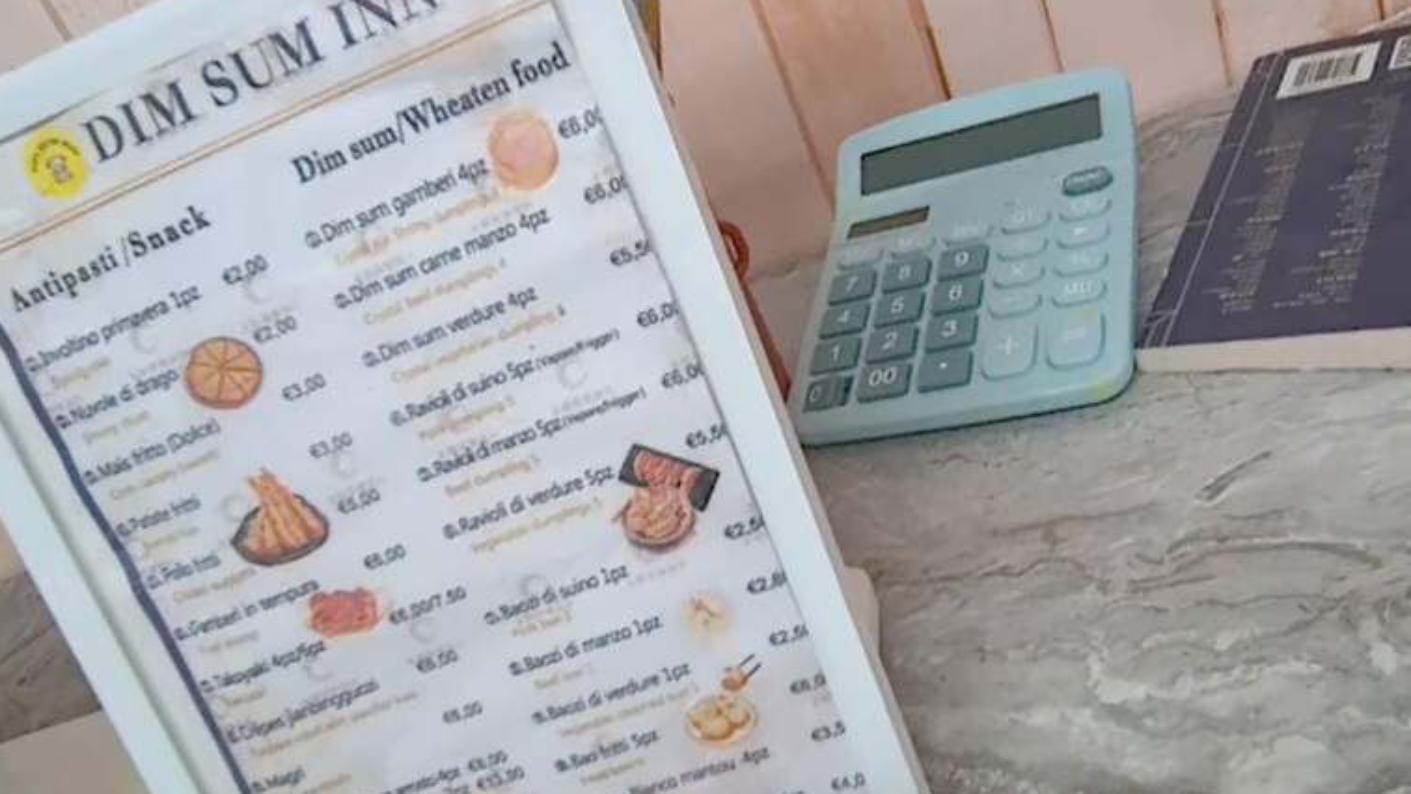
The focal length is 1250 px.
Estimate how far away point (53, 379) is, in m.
0.267
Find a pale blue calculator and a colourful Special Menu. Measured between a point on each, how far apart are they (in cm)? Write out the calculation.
Pale blue calculator: at (981, 246), depth ≈ 45.3 cm
Colourful Special Menu: at (312, 278), depth ≈ 26.4 cm
Difference in the image plane ≈ 16.8 cm
Depth difference = 45.3 − 26.4 = 18.9 cm
Straight-line distance = √(difference in the image plane² + depth difference²) = √(16.8² + 18.9²) = 25.3 cm
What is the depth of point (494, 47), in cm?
24.9
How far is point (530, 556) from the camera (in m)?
0.280
